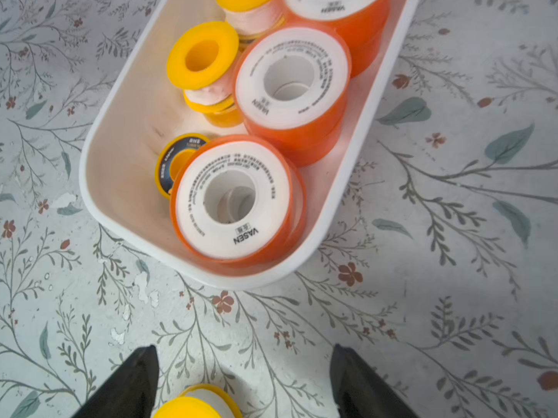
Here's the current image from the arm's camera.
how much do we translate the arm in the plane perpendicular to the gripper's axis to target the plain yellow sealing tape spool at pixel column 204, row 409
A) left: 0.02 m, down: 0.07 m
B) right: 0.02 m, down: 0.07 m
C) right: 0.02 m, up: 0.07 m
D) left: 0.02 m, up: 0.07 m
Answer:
A
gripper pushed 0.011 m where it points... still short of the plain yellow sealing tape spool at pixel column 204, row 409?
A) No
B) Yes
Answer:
B
